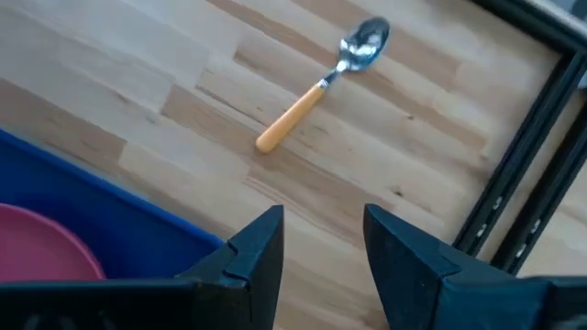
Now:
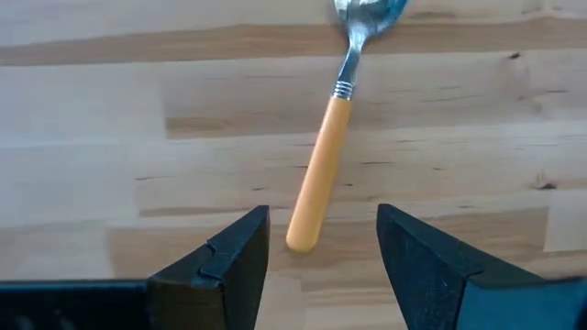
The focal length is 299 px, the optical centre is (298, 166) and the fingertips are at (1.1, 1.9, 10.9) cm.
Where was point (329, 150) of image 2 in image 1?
[299, 110]
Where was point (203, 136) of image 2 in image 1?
[247, 67]
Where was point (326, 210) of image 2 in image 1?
[283, 137]
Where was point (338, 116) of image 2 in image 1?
[313, 95]
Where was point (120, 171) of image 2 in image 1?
[199, 61]
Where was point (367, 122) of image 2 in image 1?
[326, 106]
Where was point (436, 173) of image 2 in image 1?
[348, 152]
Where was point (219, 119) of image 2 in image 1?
[259, 64]
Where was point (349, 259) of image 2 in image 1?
[282, 173]
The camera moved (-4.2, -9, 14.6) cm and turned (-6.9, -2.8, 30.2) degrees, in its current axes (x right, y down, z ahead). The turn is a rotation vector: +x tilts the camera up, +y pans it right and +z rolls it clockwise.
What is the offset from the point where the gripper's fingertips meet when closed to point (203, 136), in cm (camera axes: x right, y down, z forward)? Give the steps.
Match in image 1: (247, 67)
Lens distortion: small
With the camera's turn undone = (247, 67) rotated by (6.9, 2.8, -30.2) degrees = (206, 66)
Shift in y = 66 - 136 = -70 px
Pixels from centre = 66 - 166 = -100 px
Depth = (focal length · move down - pixels from centre · move ahead) / shift = (299 · (-9) - (-100) · 14.6) / (-70) = (-2691 - (-1460)) / (-70) = -1231 / (-70) = 17.6 cm
Right of the camera = (x - centre x) · depth / focal length = (203 - 298) · 17.6 / 299 = -5.6 cm
Down from the camera = (y - centre y) · depth / focal length = (136 - 166) · 17.6 / 299 = -1.8 cm
From the fingertips = (right, down, depth) - fingertips = (-5.6, -1.8, 17.6) - (1.1, 1.9, 10.9) = (-6.7, -3.7, 6.7) cm
Between the fingers? no
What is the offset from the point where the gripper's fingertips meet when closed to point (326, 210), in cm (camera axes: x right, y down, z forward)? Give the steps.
Match in image 1: (283, 137)
Lens distortion: small
With the camera's turn undone = (283, 137) rotated by (6.9, 2.8, -30.2) degrees = (275, 110)
Shift in y = 110 - 210 = -100 px
Pixels from centre = 110 - 166 = -56 px
Depth = (focal length · move down - pixels from centre · move ahead) / shift = (299 · (-9) - (-56) · 14.6) / (-100) = (-2691 - (-817.6)) / (-100) = -1873.4 / (-100) = 18.7 cm
Right of the camera = (x - centre x) · depth / focal length = (326 - 298) · 18.7 / 299 = 1.8 cm
Down from the camera = (y - centre y) · depth / focal length = (210 - 166) · 18.7 / 299 = 2.8 cm
From the fingertips = (right, down, depth) - fingertips = (1.8, 2.8, 18.7) - (1.1, 1.9, 10.9) = (0.7, 0.9, 7.8) cm
Between the fingers? no
